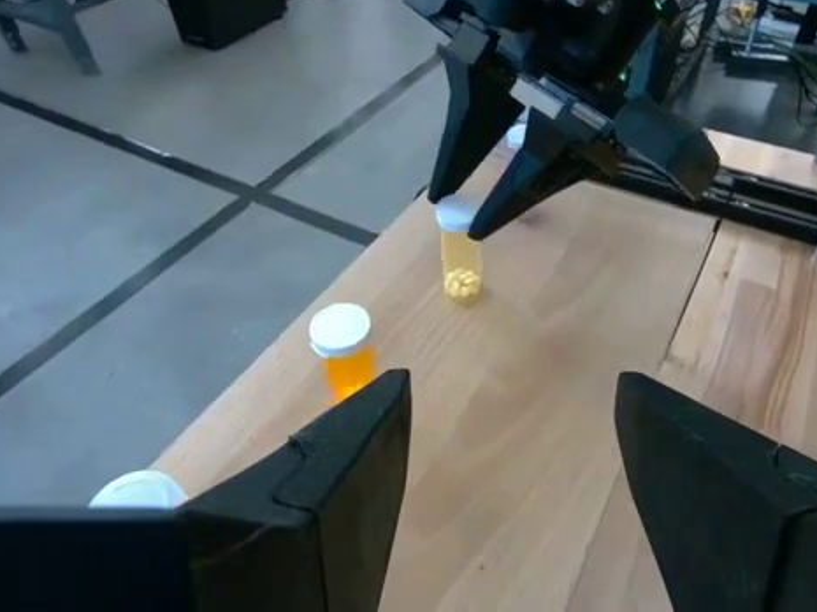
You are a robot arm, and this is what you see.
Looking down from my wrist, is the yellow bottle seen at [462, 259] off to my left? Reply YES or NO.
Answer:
YES
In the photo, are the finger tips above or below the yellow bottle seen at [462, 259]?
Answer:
The finger tips appear below the yellow bottle seen at [462, 259] in the photo.
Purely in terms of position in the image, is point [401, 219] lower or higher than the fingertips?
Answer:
Point [401, 219] is higher in the image.
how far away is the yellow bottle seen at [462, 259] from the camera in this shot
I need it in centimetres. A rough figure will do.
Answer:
Its depth is about 32 cm.
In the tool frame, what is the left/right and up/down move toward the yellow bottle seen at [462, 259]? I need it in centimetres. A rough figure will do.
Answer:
It's 2 cm to the left and 3 cm down.
